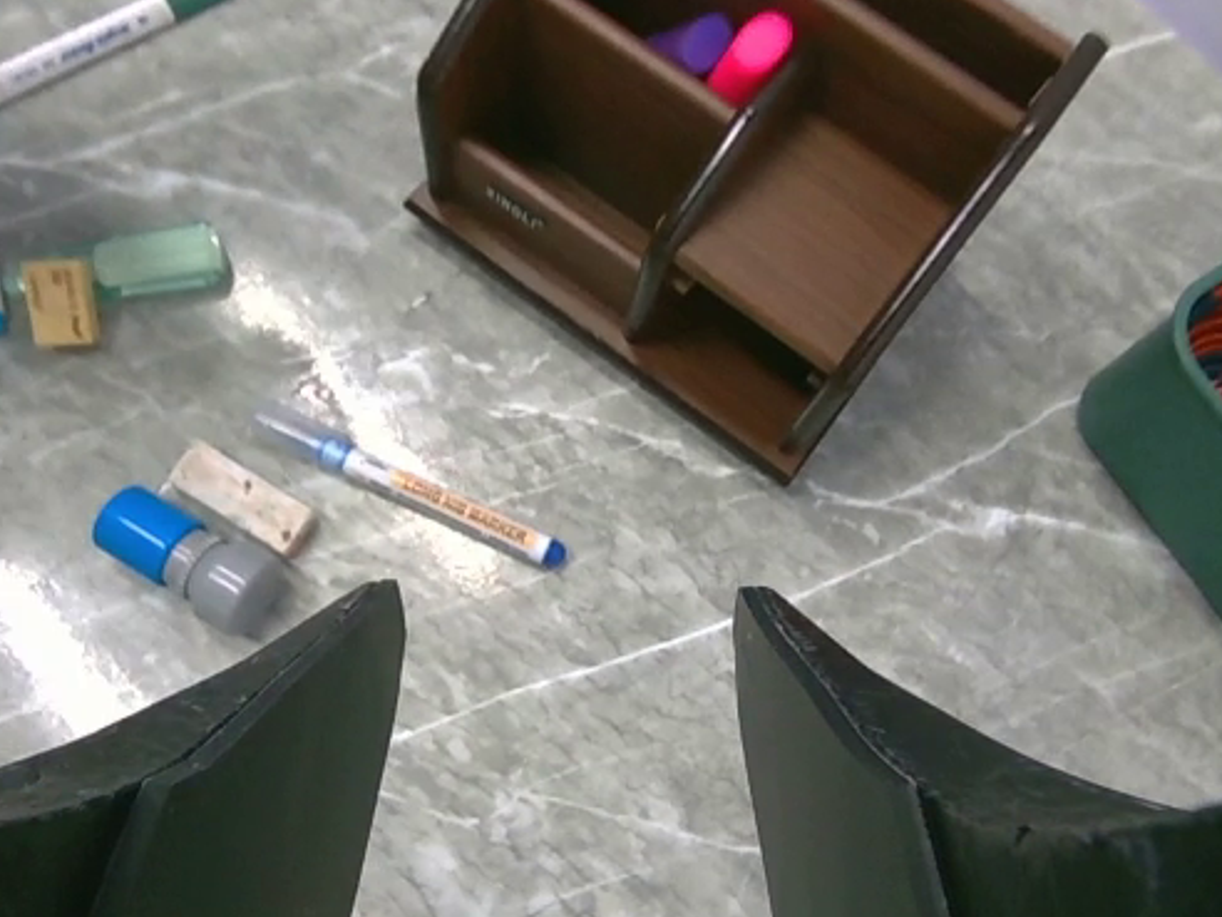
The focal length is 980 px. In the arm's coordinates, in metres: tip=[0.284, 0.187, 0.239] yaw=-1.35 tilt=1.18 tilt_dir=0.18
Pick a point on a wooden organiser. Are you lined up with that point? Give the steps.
Wooden organiser: pixel (746, 252)
Where the gripper would land if lowered vertically: (537, 717)
Error right in the image: about 0.067 m
Error up in the image: about 0.149 m
Image right, in the arm's axes = (cos(yaw), sin(yaw)) = (cos(-1.35), sin(-1.35)) = (0.219, -0.976)
Image up, in the arm's axes = (-sin(yaw), cos(yaw)) = (0.976, 0.219)
Move = error right * image right + error up * image up = 0.067 * (0.219, -0.976) + 0.149 * (0.976, 0.219) = (0.160, -0.033) m
New position = tip + move = (0.284, 0.187) + (0.160, -0.033) = (0.444, 0.154) m
Length of the move = sqrt(0.160^2 + (-0.033)^2) = 0.163 m
Lined up (within 0.02 m)? 0.163 >= 0.02, so no
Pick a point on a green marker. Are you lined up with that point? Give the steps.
Green marker: pixel (78, 48)
Where the gripper would land if lowered vertically: (537, 717)
Error right in the image: about -0.210 m
Error up in the image: about 0.287 m
Image right, in the arm's axes = (cos(yaw), sin(yaw)) = (cos(-1.35), sin(-1.35)) = (0.219, -0.976)
Image up, in the arm's axes = (-sin(yaw), cos(yaw)) = (0.976, 0.219)
Move = error right * image right + error up * image up = -0.210 * (0.219, -0.976) + 0.287 * (0.976, 0.219) = (0.234, 0.268) m
New position = tip + move = (0.284, 0.187) + (0.234, 0.268) = (0.518, 0.455) m
Length of the move = sqrt(0.234^2 + 0.268^2) = 0.356 m
Lined up (within 0.02 m)? 0.356 >= 0.02, so no
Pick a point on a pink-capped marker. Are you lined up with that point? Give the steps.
Pink-capped marker: pixel (763, 43)
Where the gripper would land if lowered vertically: (537, 717)
Error right in the image: about 0.068 m
Error up in the image: about 0.207 m
Image right, in the arm's axes = (cos(yaw), sin(yaw)) = (cos(-1.35), sin(-1.35)) = (0.219, -0.976)
Image up, in the arm's axes = (-sin(yaw), cos(yaw)) = (0.976, 0.219)
Move = error right * image right + error up * image up = 0.068 * (0.219, -0.976) + 0.207 * (0.976, 0.219) = (0.217, -0.021) m
New position = tip + move = (0.284, 0.187) + (0.217, -0.021) = (0.501, 0.166) m
Length of the move = sqrt(0.217^2 + (-0.021)^2) = 0.218 m
Lined up (within 0.02 m)? 0.218 >= 0.02, so no
